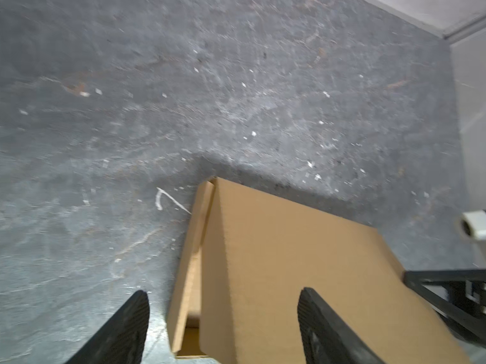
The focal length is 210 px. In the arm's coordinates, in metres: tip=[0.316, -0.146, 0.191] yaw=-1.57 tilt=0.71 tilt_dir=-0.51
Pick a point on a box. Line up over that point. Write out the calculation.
Box: pixel (264, 247)
Spot straight below the gripper: (167, 247)
Offset right in the image ≈ 0.065 m
Offset up in the image ≈ 0.010 m
Image right, in the arm's axes = (cos(yaw), sin(yaw)) = (cos(-1.57), sin(-1.57)) = (0.001, -1.000)
Image up, in the arm's axes = (-sin(yaw), cos(yaw)) = (1.000, 0.001)
Move = offset right × image right + offset up × image up = 0.065 × (0.001, -1.000) + 0.010 × (1.000, 0.001) = (0.010, -0.065) m
Goal = tip + move = (0.316, -0.146) + (0.010, -0.065) = (0.326, -0.211) m
Distance to move = √(0.010² + (-0.065)²) = 0.066 m
Lined up to begin with (within 0.02 m)? 0.066 ≥ 0.02, so no
